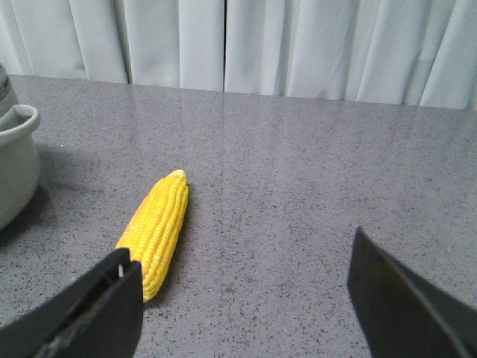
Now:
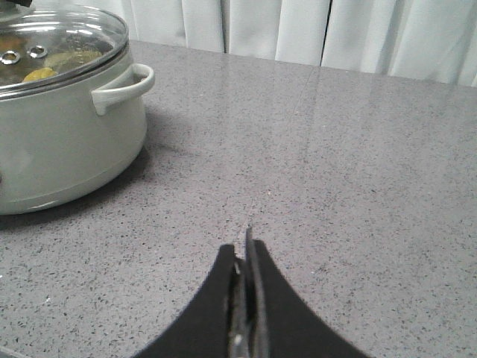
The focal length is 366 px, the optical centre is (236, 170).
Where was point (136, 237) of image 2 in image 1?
[32, 288]
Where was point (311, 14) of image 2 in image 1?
[208, 43]
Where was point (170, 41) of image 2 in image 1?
[69, 74]
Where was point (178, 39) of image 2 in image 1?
[78, 72]
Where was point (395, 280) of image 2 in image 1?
[295, 288]
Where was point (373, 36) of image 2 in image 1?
[266, 61]
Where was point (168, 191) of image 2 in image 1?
[67, 233]
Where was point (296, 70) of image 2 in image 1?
[200, 96]
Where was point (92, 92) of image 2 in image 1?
out of view
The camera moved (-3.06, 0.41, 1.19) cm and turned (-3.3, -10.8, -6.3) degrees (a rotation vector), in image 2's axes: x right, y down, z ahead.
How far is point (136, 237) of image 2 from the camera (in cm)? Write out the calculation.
Match in image 1: (32, 288)
Lens distortion: small
Corrected for the turn = (32, 288) rotated by (3.3, 10.8, 6.3) degrees = (108, 239)
Shift in x = 108 - 136 = -28 px
Pixels from centre = 108 - 236 = -128 px
Depth = (focal length * move right - pixels from centre * move ahead) / shift = (366 * (-3.06) - (-128) * 1.19) / (-28) = (-1119.96 - (-152.32)) / (-28) = -967.64 / (-28) = 34.6 cm
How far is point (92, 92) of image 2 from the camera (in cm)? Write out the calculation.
Match in image 1: out of view, so can't triangulate
Estimated depth ~ 33.1 cm
